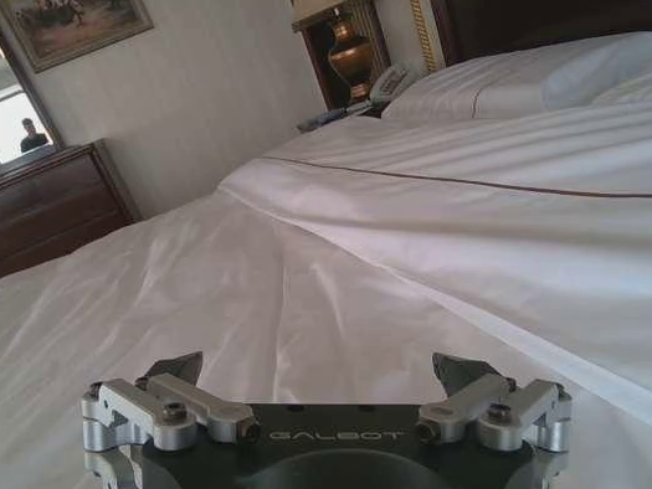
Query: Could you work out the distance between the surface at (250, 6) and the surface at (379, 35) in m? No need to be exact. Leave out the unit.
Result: 1.3
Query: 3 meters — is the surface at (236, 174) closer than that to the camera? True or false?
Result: True.
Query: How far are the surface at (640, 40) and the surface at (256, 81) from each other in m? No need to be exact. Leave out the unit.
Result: 2.7
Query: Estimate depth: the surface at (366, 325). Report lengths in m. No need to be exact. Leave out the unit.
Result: 0.6
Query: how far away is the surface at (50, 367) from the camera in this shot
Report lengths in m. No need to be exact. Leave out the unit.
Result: 0.7
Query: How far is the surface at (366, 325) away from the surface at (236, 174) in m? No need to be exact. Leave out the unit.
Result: 1.0
